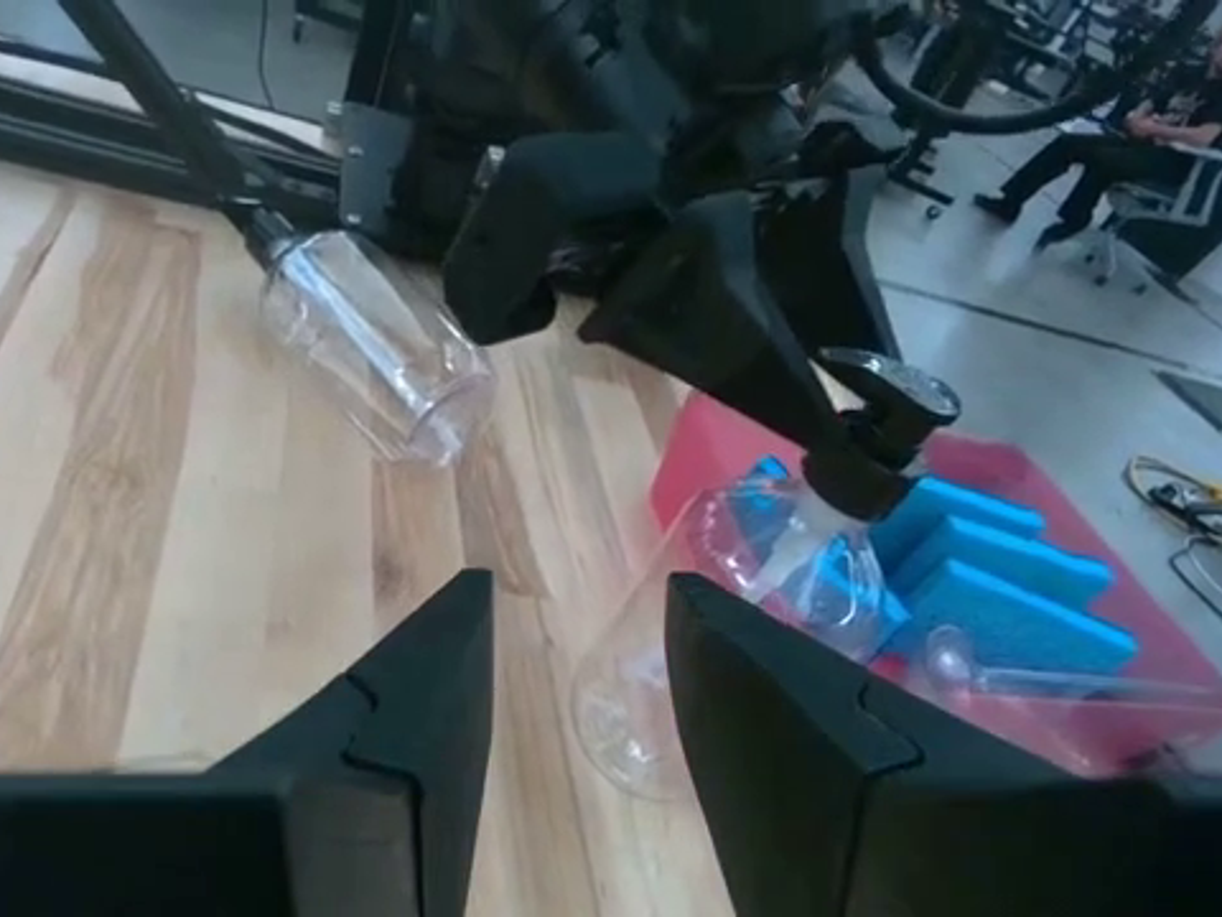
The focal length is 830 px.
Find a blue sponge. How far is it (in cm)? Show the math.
Position in the image: (1065, 576)
Endpoints: (909, 553), (1110, 571)
Apparent size = sqrt((1110 - 909)**2 + (571 - 553)**2) = 202 px
Physical size ~ 10.9 cm
Depth = focal length * physical size / apparent size = 830 * 10.9 / 202 = 44.8 cm
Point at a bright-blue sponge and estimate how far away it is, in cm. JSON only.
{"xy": [1024, 627], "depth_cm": 40.6}
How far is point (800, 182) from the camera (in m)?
0.267
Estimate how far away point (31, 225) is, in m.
0.468
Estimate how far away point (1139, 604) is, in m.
0.438
